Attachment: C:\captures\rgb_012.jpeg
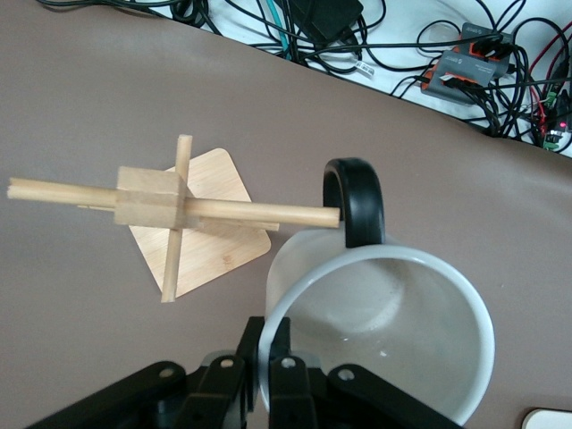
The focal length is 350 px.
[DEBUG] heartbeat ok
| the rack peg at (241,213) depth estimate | 17.5cm |
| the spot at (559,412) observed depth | 57.6cm |
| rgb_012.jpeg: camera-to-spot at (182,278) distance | 46.3cm |
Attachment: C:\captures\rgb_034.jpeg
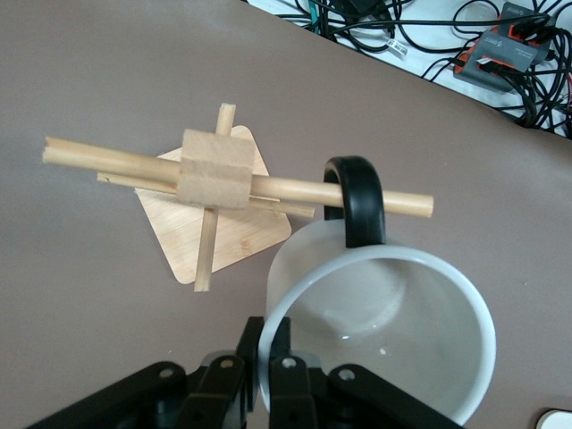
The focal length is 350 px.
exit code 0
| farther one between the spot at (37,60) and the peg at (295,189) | The spot at (37,60) |
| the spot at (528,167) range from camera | 55.2cm |
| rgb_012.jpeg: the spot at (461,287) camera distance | 13.5cm |
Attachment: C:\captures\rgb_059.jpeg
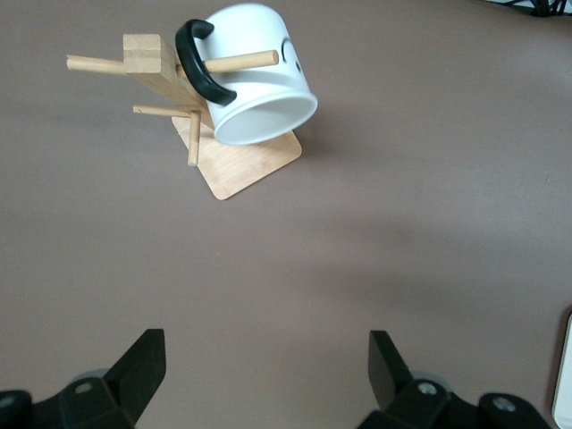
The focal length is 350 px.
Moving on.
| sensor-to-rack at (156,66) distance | 22.5cm |
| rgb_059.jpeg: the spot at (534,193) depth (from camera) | 54.9cm |
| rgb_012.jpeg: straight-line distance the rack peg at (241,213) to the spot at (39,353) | 42.6cm |
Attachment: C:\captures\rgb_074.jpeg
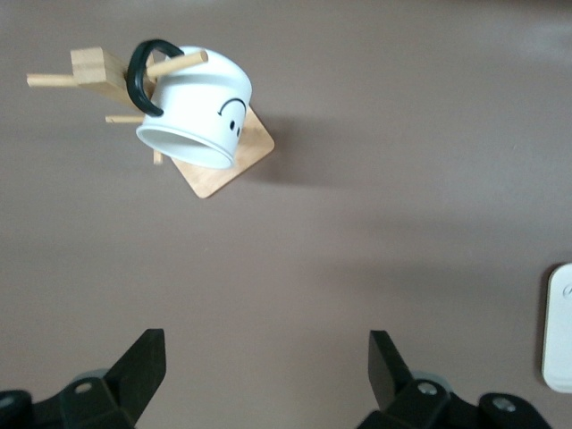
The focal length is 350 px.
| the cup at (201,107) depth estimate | 29.1cm |
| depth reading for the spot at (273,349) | 61.6cm |
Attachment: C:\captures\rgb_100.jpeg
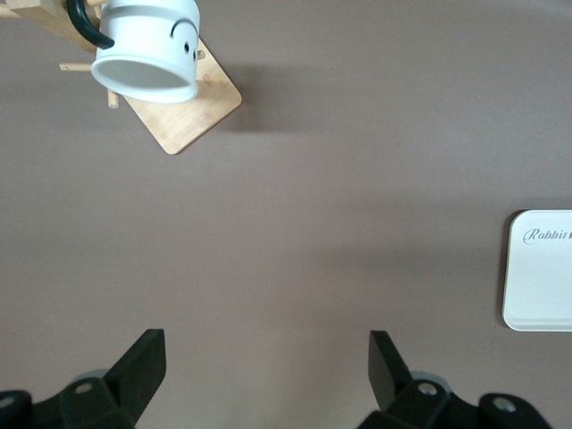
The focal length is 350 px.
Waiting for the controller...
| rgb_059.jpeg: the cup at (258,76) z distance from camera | 25.6cm |
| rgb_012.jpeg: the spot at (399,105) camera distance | 54.8cm |
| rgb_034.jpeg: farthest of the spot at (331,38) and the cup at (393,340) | The spot at (331,38) |
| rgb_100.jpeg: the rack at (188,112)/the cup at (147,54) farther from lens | The rack |
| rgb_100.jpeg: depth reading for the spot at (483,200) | 59.5cm |
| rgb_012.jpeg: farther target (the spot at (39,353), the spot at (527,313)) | The spot at (527,313) |
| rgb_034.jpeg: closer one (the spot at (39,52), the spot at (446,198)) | The spot at (39,52) |
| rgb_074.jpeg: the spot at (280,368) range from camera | 61.8cm |
